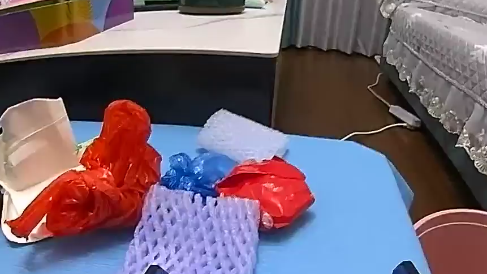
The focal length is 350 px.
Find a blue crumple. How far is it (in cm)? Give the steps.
Location: (197, 174)
Edge pixels: (168, 165), (224, 177)
Apparent size = √((224 − 168)² + (177 − 165)²) = 57 px
Actual size ≈ 5.1 cm
Depth = focal length × actual size ÷ apparent size = 350 × 5.1 ÷ 57 = 31.3 cm
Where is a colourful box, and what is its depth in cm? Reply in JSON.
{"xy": [55, 18], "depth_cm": 37.3}
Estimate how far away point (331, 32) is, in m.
2.084
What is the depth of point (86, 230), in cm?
23.1
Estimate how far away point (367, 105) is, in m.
1.397
